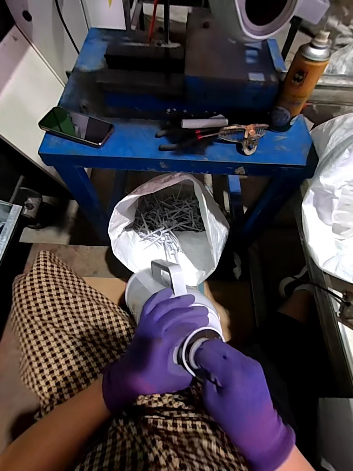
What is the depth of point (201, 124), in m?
0.52
